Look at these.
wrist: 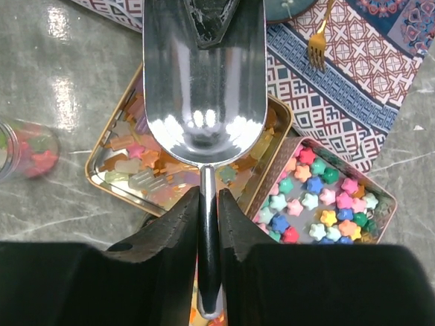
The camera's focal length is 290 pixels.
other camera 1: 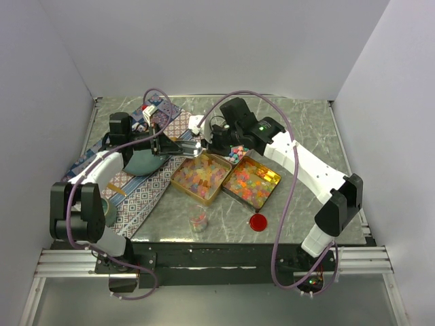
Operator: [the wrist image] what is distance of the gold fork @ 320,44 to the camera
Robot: roughly 0.406 m
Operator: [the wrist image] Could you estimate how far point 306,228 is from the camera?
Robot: roughly 0.411 m
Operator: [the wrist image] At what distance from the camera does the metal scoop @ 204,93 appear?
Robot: roughly 0.142 m
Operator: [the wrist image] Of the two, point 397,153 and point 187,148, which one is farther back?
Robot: point 397,153
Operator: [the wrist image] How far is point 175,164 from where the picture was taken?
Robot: roughly 0.363 m
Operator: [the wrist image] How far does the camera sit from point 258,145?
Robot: roughly 0.376 m
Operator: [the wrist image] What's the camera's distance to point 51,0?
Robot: roughly 0.337 m
